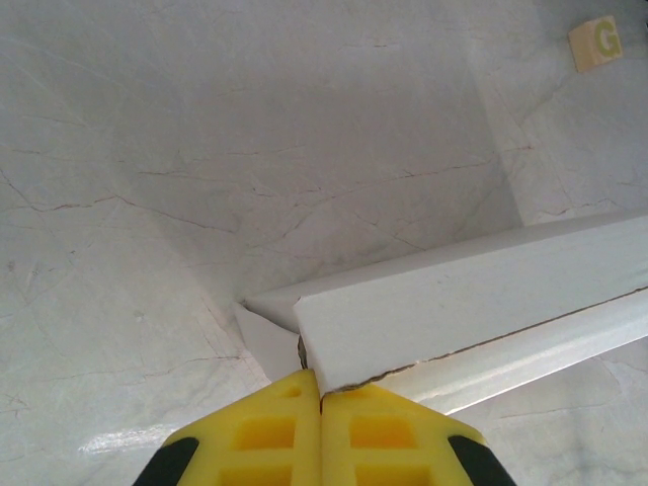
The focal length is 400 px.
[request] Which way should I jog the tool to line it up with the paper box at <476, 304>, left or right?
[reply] Right.
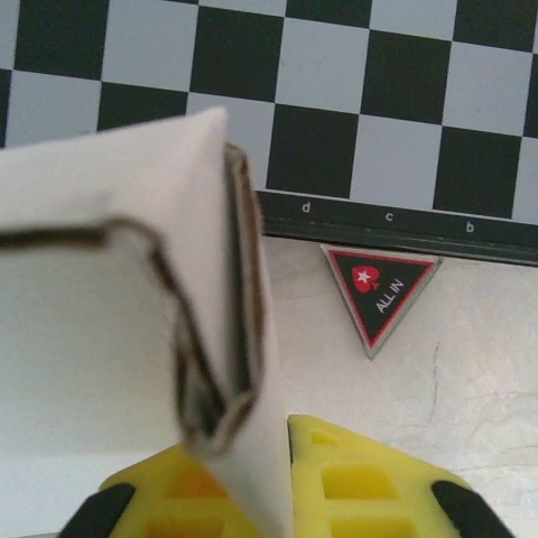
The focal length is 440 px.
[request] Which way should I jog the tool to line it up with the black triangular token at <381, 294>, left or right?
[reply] Right.
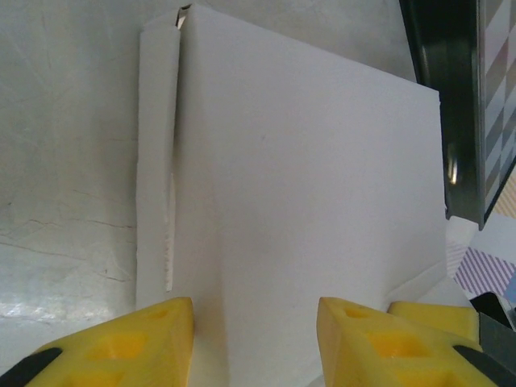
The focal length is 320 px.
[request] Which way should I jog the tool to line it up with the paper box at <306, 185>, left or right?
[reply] Right.
